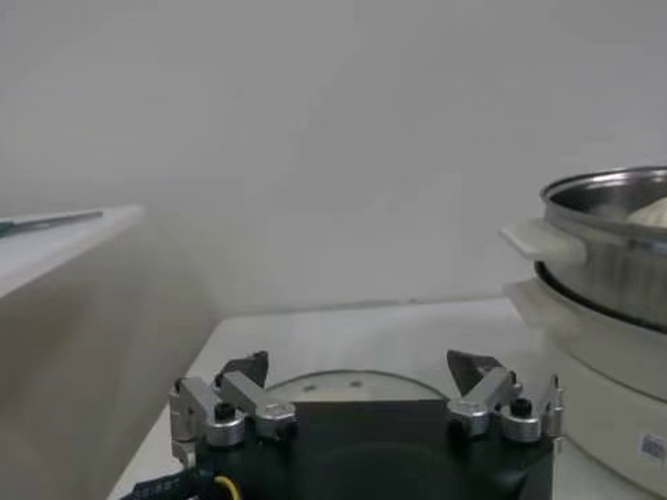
Looking through the camera, the lid at x=345, y=385 is about 0.522 m away.
The camera sees the surface at x=49, y=337 at a depth of 0.782 m.
Along the camera's viewing axis, the surface at x=188, y=303 is 0.753 m out.
The surface at x=140, y=453 and the lid at x=345, y=385 sit about 0.228 m from each other.
Along the viewing axis, the surface at x=496, y=340 lies beyond the surface at x=140, y=453 by 0.143 m.
The camera sees the surface at x=379, y=277 at a depth of 0.725 m.
